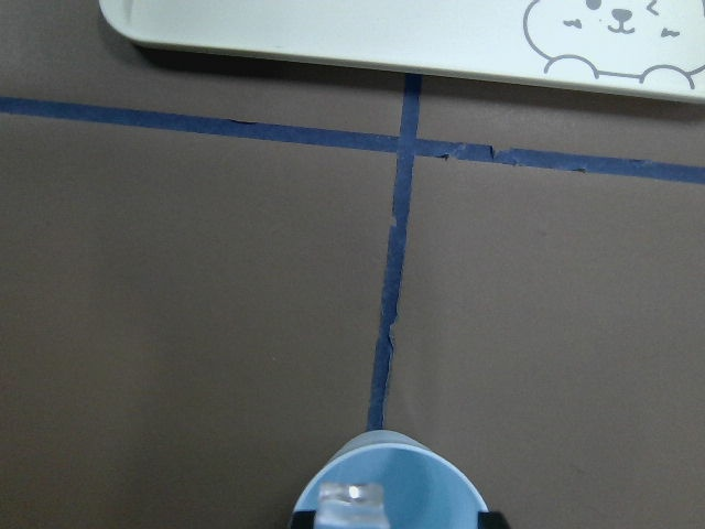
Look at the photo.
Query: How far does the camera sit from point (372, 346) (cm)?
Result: 27.5
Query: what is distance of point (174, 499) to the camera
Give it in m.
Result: 0.267
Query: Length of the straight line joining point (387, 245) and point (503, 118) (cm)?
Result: 9.9
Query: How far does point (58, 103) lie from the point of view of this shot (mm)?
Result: 298
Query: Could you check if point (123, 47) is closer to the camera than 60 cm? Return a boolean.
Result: true
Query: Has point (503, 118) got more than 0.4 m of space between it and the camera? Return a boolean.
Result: false
